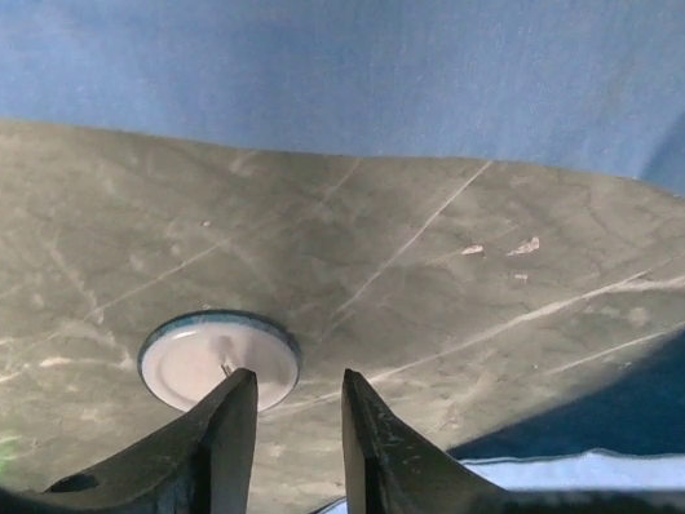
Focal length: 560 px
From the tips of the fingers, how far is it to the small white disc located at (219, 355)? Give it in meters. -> 0.022
